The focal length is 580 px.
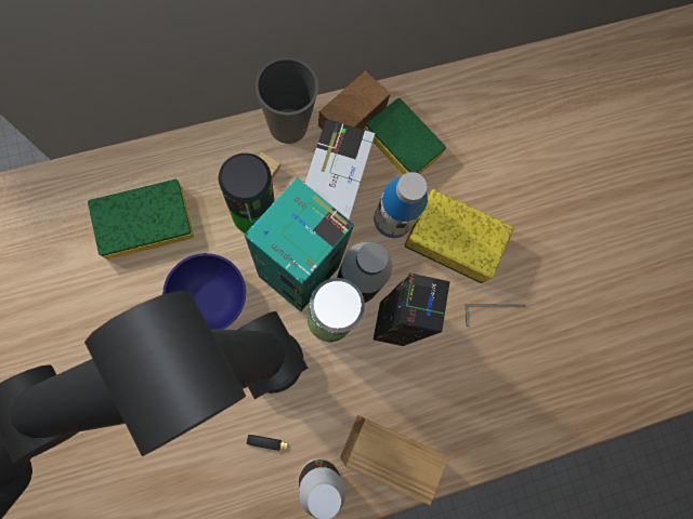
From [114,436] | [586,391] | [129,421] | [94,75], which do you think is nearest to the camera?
[129,421]

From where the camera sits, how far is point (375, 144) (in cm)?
73.5

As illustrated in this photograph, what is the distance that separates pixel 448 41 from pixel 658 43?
0.554 m

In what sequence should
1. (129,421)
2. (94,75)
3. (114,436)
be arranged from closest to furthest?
(129,421)
(114,436)
(94,75)

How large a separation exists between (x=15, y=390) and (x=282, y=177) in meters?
0.386

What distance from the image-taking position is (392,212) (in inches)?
24.78

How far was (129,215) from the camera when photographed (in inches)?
26.21

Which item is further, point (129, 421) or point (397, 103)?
point (397, 103)

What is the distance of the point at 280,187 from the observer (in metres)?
0.716

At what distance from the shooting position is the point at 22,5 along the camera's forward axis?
81.3cm

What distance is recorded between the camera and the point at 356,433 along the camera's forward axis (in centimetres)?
60.6

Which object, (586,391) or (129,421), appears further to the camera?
(586,391)

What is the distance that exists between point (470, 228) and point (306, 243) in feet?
0.843

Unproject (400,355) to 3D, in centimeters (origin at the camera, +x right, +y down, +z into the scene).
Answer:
(6.3, 11.3, 68.4)

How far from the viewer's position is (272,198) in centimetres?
62.1

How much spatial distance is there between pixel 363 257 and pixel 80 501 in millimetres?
406

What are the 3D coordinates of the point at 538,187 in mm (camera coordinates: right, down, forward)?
(245, -92, 744)

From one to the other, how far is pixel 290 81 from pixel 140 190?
8.57 inches

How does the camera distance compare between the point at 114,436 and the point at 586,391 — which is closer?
the point at 114,436

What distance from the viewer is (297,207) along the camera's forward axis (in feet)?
1.660

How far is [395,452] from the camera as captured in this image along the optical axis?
1.918ft

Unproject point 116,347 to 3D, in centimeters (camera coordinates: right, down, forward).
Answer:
(-10.0, 3.8, 25.1)

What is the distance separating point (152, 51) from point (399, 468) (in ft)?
2.653
